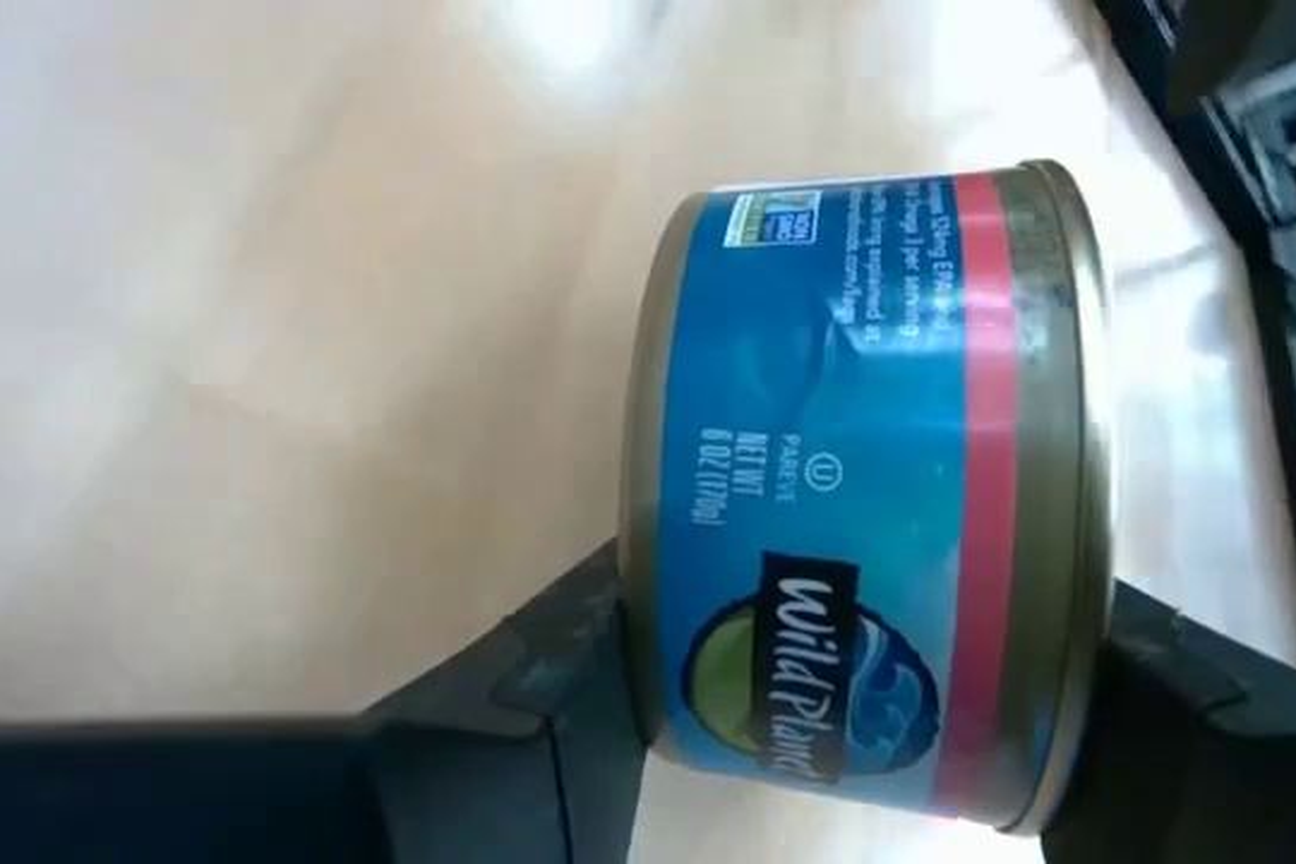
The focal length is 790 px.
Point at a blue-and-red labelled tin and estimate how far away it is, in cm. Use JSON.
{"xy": [867, 490], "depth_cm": 7.9}
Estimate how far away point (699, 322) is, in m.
0.086
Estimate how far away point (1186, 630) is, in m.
0.070
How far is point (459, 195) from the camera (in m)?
0.125
